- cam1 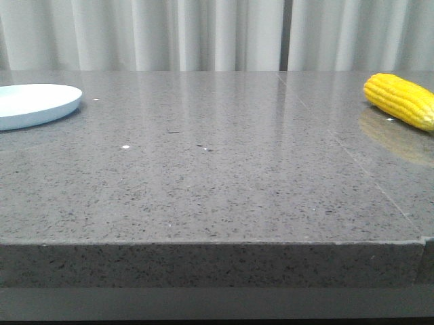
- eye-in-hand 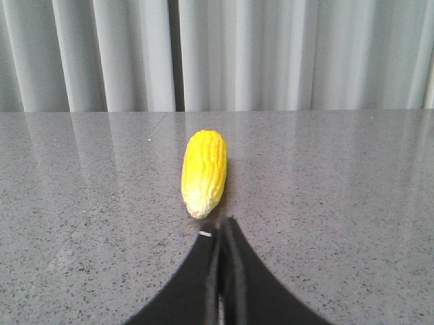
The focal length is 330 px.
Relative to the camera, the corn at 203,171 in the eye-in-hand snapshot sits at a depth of 331 mm.
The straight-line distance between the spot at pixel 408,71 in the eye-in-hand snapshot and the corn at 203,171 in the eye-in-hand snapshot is 588 mm.
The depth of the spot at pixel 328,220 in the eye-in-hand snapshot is 318 mm.
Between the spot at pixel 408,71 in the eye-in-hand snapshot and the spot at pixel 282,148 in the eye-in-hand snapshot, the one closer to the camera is the spot at pixel 282,148 in the eye-in-hand snapshot.
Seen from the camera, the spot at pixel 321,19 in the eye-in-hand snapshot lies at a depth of 681 mm.
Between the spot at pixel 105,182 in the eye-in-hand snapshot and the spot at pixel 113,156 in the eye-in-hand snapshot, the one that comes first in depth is the spot at pixel 105,182 in the eye-in-hand snapshot.
